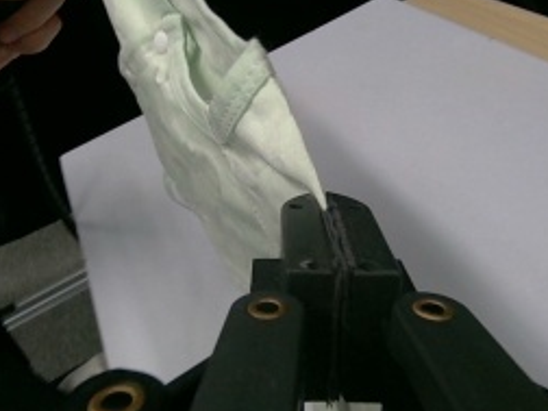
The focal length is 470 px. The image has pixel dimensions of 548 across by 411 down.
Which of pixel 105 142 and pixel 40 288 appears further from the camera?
pixel 40 288

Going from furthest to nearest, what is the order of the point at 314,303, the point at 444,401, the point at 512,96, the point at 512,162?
the point at 512,96
the point at 512,162
the point at 314,303
the point at 444,401

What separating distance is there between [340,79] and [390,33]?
10.6 cm

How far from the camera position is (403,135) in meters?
0.46

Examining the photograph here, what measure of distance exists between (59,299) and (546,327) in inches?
50.57

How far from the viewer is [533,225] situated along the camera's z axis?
35.4 centimetres

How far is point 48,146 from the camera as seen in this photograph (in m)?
1.09

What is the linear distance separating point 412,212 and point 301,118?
0.18m

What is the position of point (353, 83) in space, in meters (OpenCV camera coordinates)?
(0.091, -0.140, 0.539)

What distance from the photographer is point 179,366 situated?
0.35 meters

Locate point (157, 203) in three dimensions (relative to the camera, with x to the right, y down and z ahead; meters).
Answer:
(-0.120, -0.002, 0.488)

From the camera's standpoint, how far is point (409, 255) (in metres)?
0.36

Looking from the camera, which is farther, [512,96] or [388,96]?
[388,96]

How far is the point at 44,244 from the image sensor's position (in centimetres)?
148.6

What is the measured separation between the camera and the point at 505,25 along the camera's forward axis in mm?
574

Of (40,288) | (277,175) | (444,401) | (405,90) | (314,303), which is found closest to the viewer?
(444,401)

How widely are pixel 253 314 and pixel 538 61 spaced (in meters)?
0.52

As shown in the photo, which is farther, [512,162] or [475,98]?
[475,98]

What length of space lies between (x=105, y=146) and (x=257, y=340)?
57.2 centimetres

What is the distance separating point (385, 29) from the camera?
601 mm

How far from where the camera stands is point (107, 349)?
1.254ft

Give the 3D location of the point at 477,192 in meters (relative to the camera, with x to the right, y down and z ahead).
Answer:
(0.167, -0.011, 0.388)

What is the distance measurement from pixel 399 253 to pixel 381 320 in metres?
0.30
